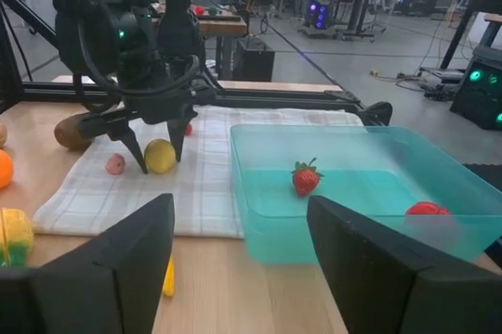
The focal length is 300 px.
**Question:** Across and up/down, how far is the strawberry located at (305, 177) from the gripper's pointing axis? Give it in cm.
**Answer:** You'd move 10.8 cm right and 9.0 cm down.

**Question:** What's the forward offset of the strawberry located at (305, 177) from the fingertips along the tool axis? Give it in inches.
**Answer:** 9.8 in along the approach axis.

